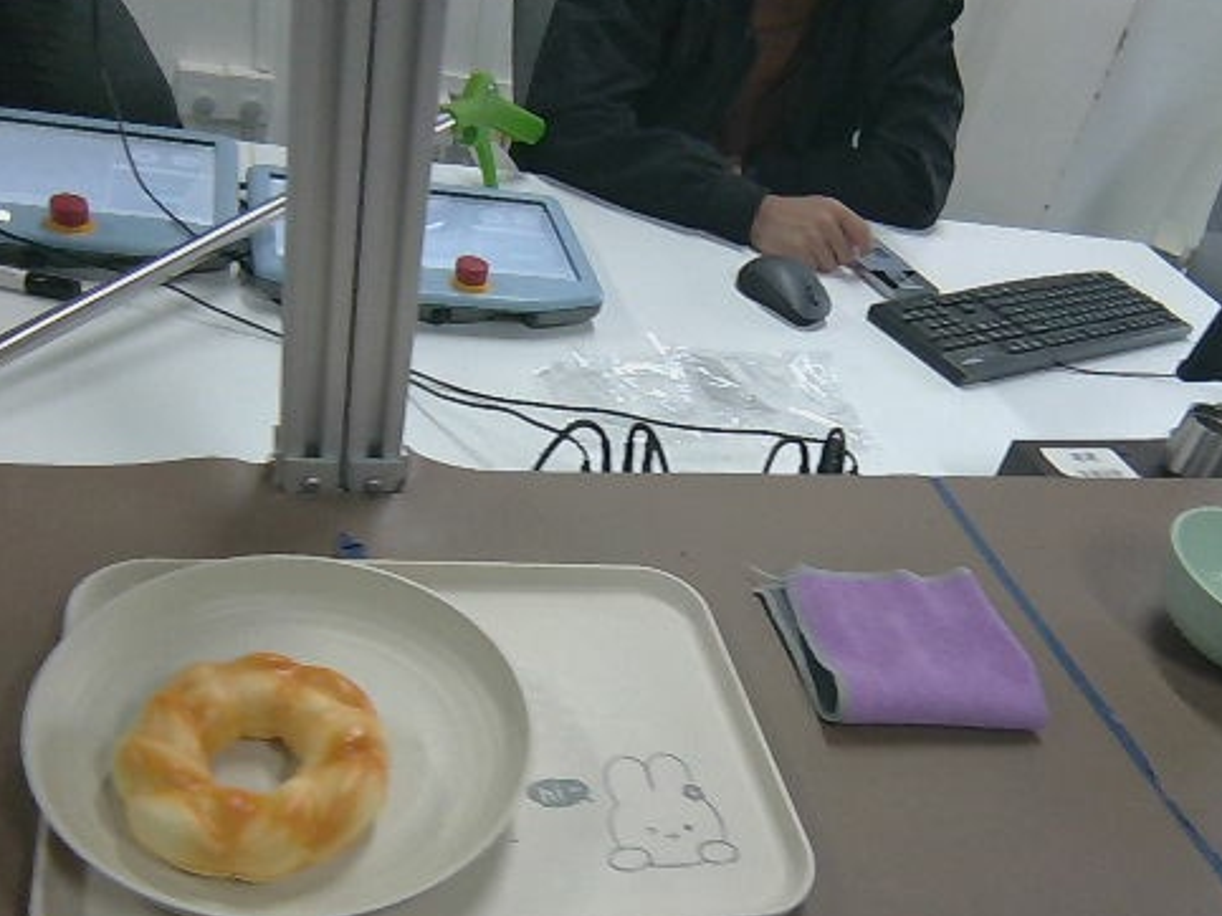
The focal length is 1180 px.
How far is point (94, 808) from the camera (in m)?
0.445
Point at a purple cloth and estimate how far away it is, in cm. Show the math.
Pixel: (891, 646)
Endpoints: (786, 641), (1023, 651)
Apparent size = sqrt((1023 - 786)**2 + (651 - 641)**2) = 237 px
Actual size ~ 13.5 cm
Depth = focal length * actual size / apparent size = 1180 * 13.5 / 237 = 67.2 cm
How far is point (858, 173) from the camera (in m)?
1.445
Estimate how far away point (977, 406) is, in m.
1.147
